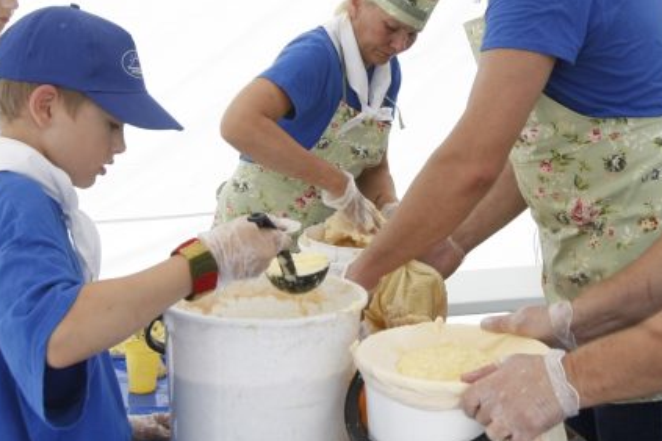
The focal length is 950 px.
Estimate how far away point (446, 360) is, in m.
1.572
